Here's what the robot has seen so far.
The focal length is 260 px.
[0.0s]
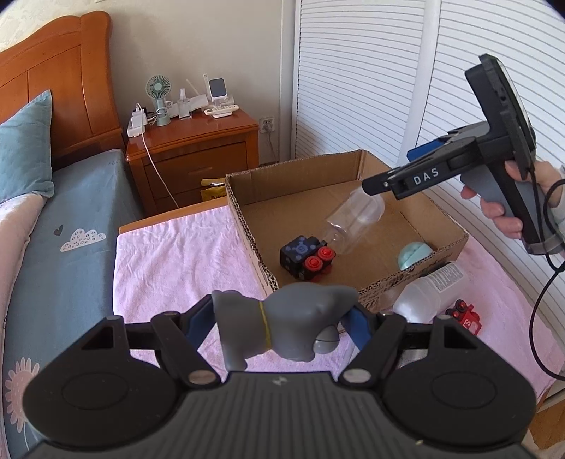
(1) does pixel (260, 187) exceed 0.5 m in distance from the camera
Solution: Nope.
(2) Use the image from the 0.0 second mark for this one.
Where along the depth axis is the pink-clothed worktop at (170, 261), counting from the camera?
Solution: I'd estimate 0.344 m.
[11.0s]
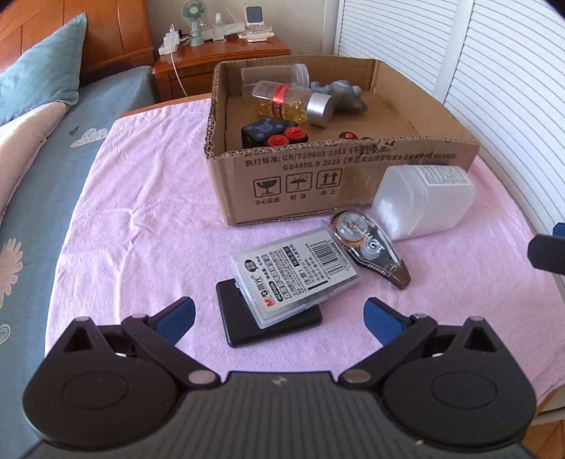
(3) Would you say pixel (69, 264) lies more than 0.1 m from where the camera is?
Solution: Yep.
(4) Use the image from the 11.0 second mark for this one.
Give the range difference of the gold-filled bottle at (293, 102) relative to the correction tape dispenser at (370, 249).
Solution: The gold-filled bottle at (293, 102) sits 0.060 m further back.
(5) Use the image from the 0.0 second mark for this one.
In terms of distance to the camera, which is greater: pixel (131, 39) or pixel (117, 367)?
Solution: That would be pixel (131, 39).
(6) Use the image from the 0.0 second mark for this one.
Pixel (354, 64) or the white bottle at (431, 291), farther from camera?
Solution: Farther: pixel (354, 64)
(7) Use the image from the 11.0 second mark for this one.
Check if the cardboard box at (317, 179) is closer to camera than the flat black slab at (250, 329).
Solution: Nope.
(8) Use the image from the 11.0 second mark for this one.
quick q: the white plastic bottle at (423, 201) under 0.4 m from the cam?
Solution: Yep.
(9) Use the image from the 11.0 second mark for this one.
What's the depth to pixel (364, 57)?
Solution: Around 0.859 m.
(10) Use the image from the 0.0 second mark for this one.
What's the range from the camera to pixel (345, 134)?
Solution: That's 0.975 m.
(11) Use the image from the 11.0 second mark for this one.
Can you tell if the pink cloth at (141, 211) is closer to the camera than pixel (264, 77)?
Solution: Yep.
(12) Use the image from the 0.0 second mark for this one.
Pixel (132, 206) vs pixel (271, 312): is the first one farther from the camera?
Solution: Yep.
